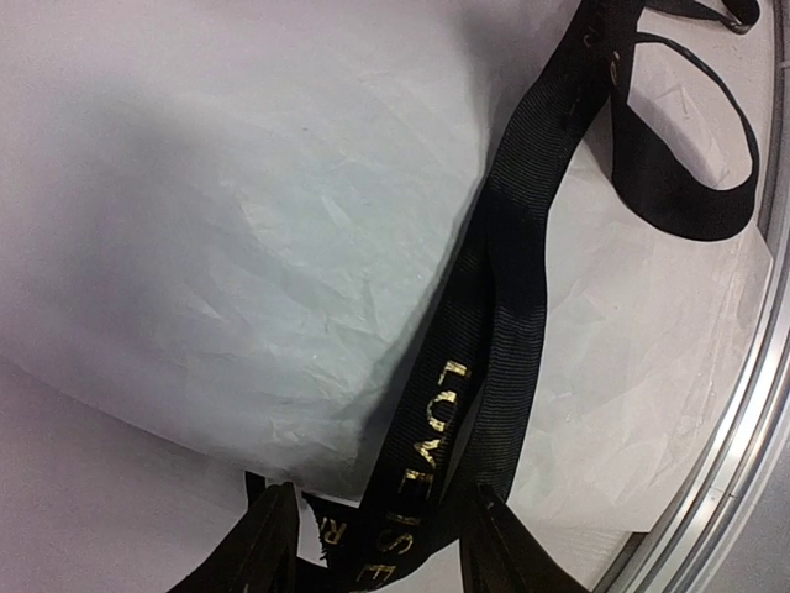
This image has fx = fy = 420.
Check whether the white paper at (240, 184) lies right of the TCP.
no
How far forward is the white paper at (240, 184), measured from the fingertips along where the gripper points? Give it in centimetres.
2.6
